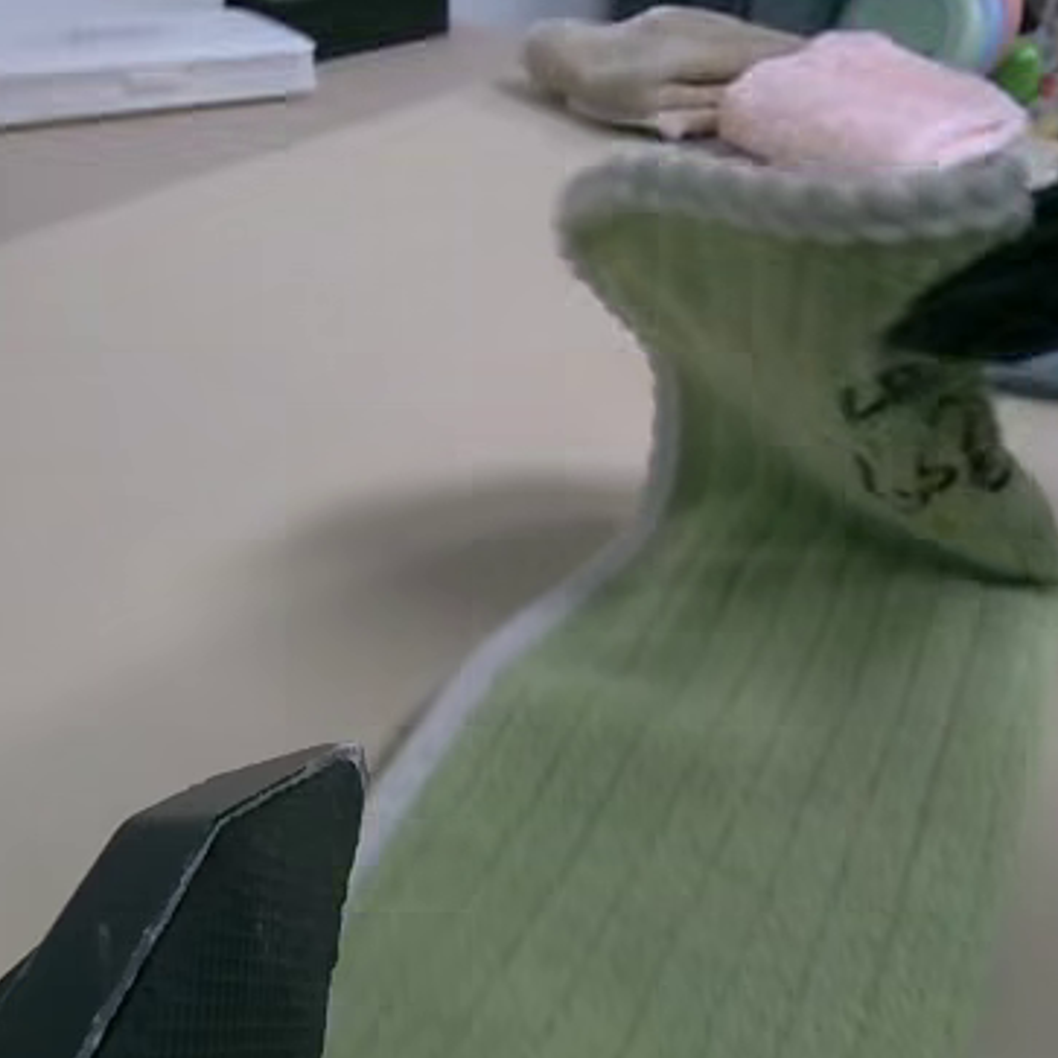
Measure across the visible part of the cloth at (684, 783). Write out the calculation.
Real span ≈ 12.4 cm
Endpoints: (424, 718), (1009, 864)
Span in the image = √((1009 - 424)² + (864 - 718)²) = 603 px
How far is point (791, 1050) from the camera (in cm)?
19.1
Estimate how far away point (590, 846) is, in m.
0.22
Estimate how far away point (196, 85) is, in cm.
60.3
